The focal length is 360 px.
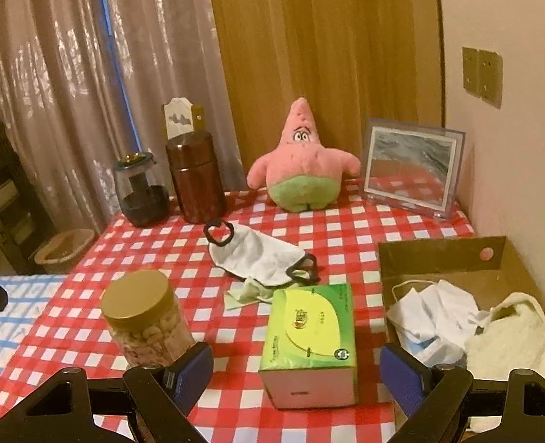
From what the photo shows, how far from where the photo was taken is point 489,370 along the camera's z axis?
27.8 centimetres

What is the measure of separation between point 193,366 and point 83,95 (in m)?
2.038

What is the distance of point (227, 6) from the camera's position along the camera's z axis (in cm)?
71.4

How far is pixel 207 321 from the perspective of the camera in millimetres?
536

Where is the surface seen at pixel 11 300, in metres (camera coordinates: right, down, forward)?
(-1.090, 0.286, 1.181)

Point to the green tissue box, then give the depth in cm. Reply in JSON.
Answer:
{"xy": [312, 339], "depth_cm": 35.5}

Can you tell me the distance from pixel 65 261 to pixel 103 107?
912 mm

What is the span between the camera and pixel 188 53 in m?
1.577

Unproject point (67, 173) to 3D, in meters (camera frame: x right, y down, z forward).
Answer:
(-1.278, -0.330, 1.974)

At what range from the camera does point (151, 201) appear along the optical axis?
2.744 ft

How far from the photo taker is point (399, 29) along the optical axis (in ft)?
2.254

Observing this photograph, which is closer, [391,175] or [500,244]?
[500,244]

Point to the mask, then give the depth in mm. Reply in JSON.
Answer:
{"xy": [257, 255], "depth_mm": 636}

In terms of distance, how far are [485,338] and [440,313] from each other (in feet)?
0.328

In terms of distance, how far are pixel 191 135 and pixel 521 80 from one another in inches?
25.85

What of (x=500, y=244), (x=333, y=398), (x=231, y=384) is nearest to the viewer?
(x=333, y=398)

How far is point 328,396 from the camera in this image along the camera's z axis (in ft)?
1.142

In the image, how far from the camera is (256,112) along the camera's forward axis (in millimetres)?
835

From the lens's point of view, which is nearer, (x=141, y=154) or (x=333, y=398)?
(x=333, y=398)
